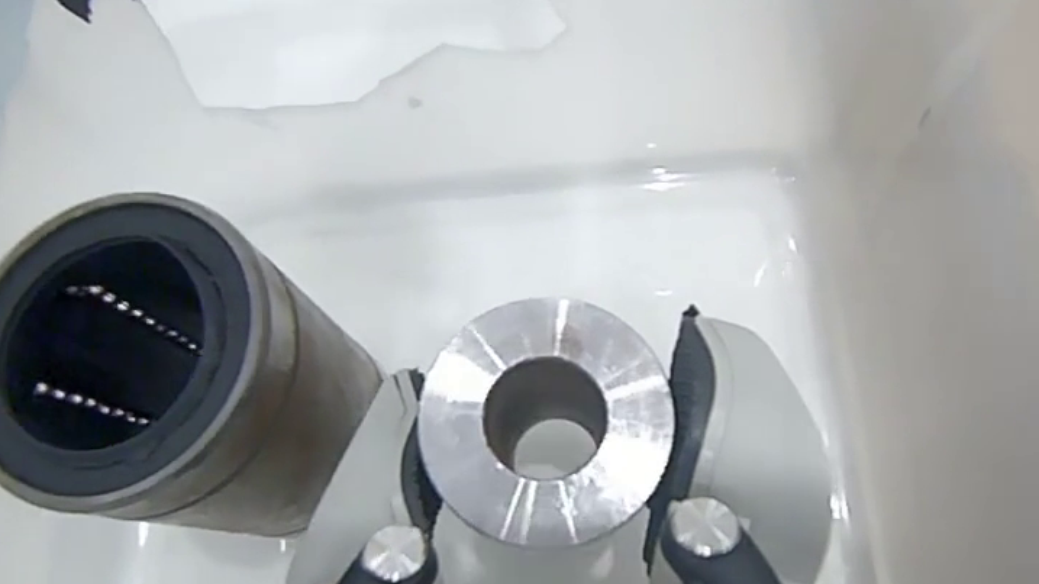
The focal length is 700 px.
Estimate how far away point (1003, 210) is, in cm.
9.9
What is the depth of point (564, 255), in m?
0.179
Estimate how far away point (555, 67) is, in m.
0.148
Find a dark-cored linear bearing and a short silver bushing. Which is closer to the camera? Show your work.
Dark-cored linear bearing: at (119, 364), depth ≈ 13.1 cm
Short silver bushing: at (599, 364), depth ≈ 11.0 cm
Comparison: 11.0 < 13.1
Closer to the camera: short silver bushing
